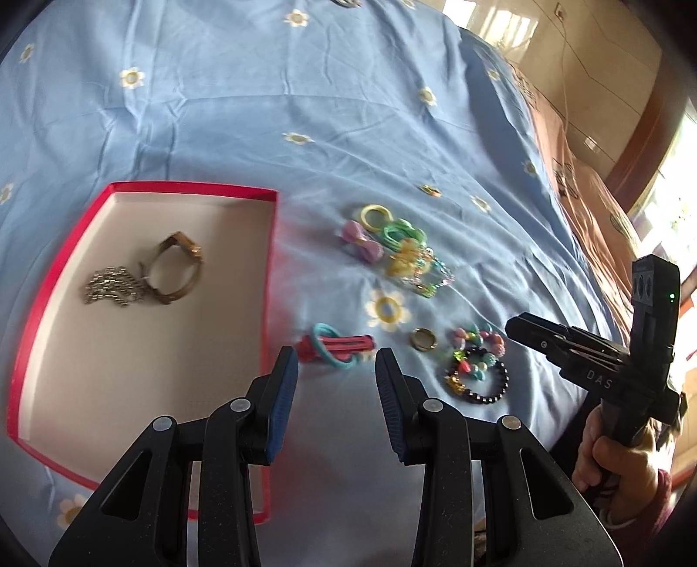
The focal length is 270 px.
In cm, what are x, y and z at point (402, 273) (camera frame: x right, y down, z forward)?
(6.6, -1.3, 26.1)

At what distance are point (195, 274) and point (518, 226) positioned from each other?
20.59 inches

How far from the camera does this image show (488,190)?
512mm

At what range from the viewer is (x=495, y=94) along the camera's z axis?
1.601 feet

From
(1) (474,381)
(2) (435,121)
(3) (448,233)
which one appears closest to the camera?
(1) (474,381)

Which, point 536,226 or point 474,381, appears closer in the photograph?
point 474,381

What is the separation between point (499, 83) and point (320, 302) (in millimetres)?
789

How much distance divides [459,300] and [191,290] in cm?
25.8

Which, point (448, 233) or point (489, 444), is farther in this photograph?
point (448, 233)

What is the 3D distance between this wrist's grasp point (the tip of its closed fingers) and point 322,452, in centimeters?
7.4

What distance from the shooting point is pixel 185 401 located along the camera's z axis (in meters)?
0.150

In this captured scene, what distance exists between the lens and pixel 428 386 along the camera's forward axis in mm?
192

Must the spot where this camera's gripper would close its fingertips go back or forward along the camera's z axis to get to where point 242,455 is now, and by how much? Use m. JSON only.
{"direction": "back", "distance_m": 0.069}

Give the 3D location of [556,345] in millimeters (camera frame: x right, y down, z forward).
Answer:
(159, 42, 143)

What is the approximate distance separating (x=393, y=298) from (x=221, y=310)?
153mm

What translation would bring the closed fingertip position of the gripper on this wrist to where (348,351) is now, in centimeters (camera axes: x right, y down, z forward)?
(0.9, 1.2, 6.3)

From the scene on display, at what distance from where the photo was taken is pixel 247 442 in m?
0.065

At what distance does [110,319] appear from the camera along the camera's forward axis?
0.535 ft

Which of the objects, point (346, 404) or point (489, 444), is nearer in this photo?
point (489, 444)

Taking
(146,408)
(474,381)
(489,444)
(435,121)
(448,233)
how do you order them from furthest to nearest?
(435,121)
(448,233)
(474,381)
(146,408)
(489,444)

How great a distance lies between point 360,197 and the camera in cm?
30.9

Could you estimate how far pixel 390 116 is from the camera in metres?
0.452

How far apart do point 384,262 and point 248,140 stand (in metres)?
0.273

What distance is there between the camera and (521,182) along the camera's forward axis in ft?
1.689

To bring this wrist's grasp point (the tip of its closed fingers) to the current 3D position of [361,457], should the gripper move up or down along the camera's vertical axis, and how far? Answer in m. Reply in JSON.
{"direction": "down", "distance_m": 0.076}

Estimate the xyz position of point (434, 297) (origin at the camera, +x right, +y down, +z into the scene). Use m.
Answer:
(0.099, 0.010, 0.259)

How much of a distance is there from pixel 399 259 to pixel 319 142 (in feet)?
0.834
